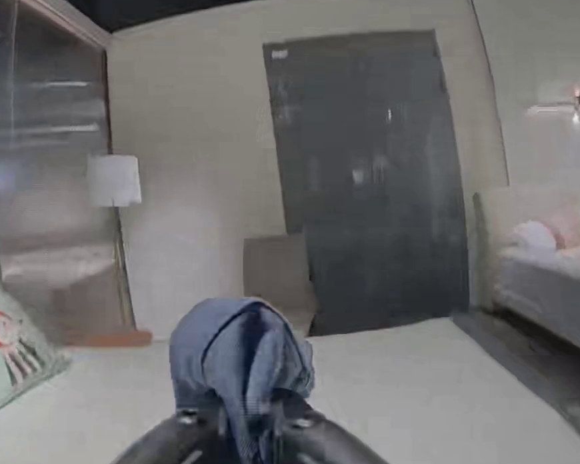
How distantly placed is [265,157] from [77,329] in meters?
1.862

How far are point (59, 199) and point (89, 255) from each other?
0.475 metres

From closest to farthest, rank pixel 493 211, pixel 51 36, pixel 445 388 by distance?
1. pixel 445 388
2. pixel 51 36
3. pixel 493 211

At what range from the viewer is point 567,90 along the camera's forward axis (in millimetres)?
2740

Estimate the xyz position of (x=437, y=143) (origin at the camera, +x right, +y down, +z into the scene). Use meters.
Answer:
(1.189, -0.709, 2.866)

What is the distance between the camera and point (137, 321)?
9.912 feet

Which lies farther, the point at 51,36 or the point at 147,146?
the point at 147,146

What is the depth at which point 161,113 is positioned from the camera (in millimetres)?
2924

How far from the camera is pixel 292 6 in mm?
2819

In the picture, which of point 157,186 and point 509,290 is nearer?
point 509,290

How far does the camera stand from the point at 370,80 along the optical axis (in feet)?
9.352

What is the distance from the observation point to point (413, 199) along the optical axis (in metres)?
2.909

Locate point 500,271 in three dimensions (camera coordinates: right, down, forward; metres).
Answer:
(1.595, 0.299, 2.594)

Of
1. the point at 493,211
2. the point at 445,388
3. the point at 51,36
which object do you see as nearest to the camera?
the point at 445,388

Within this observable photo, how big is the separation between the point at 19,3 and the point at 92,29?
900 mm

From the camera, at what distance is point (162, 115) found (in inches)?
115.14

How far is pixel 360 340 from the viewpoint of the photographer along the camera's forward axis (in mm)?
1301

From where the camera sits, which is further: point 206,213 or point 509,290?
point 206,213

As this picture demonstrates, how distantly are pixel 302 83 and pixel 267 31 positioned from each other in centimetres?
54.5

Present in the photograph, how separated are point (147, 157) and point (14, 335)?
2.140 metres

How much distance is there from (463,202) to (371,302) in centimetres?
110.6

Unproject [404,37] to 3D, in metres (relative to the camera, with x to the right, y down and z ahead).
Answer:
(0.972, -1.603, 2.807)

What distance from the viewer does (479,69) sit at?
2.796 meters
